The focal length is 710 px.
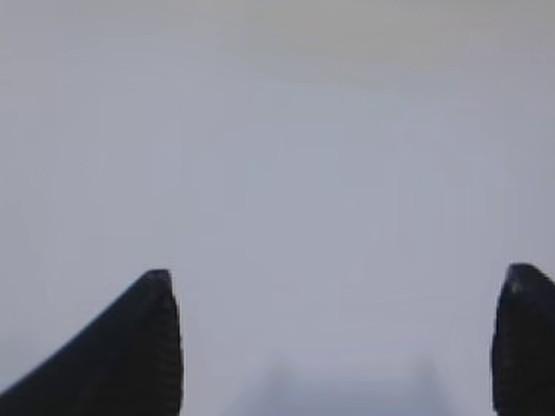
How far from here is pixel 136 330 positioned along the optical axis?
9.9 centimetres

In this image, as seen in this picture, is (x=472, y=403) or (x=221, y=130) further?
(x=221, y=130)

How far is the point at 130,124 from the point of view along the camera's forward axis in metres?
0.416

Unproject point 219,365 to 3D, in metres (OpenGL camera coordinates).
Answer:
(-0.026, -0.072, -0.343)

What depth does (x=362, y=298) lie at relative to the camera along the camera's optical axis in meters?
0.358

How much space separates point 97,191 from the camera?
15.47 inches

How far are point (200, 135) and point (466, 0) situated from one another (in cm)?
20.5

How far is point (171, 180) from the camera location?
396 millimetres

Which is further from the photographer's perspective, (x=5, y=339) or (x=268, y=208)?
(x=268, y=208)

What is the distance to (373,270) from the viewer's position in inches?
14.39

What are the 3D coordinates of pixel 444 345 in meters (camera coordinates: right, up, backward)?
(0.080, -0.065, -0.344)

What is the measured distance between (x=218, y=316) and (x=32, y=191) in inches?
4.86

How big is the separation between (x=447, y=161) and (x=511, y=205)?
43 mm

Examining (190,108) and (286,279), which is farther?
(190,108)

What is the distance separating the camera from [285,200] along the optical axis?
38.8 cm

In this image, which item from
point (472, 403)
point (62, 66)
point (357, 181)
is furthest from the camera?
point (62, 66)

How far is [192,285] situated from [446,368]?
0.421 ft

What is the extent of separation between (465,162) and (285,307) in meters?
0.132

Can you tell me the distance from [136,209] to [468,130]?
0.192 metres

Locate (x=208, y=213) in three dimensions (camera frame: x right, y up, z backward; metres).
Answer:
(-0.036, -0.003, -0.385)

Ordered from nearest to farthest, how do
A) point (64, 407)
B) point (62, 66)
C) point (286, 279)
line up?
point (64, 407) < point (286, 279) < point (62, 66)

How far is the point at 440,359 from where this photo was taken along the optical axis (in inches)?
13.44

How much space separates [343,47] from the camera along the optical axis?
446mm
